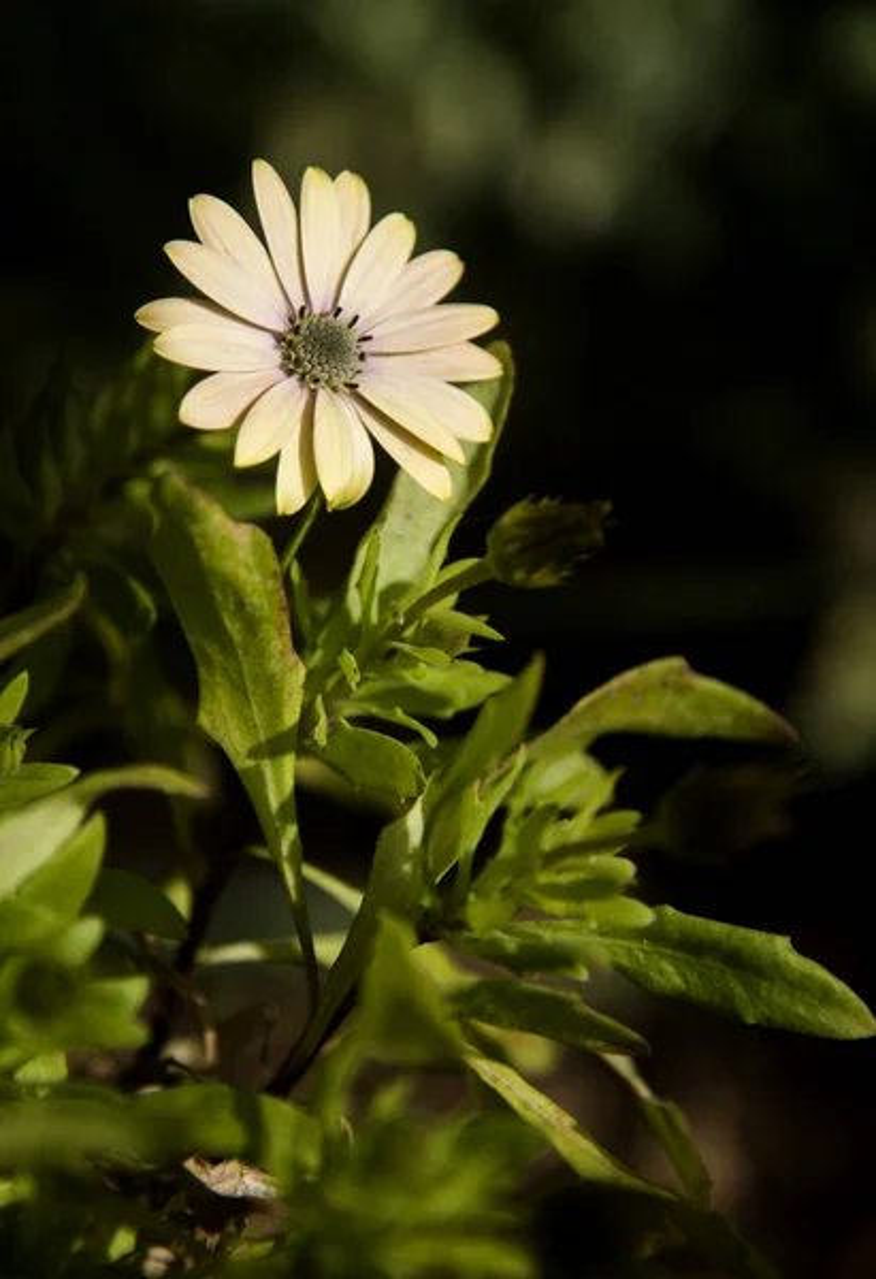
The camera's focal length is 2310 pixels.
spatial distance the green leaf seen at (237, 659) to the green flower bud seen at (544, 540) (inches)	1.8
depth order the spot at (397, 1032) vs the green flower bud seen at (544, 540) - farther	green flower bud seen at (544, 540)
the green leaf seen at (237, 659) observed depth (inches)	12.3
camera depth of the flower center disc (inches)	12.8
